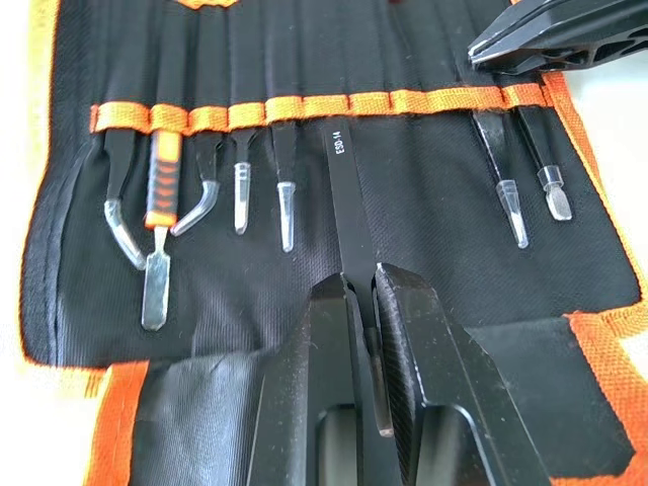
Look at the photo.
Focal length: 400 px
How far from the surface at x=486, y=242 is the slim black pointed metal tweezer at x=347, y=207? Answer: That's roughly 6.0 cm.
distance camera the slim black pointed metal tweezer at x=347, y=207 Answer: Estimated at 11.2 cm.
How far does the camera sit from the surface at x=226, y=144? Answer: Looks like 15.4 cm.
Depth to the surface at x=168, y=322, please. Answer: It's about 12.7 cm away.
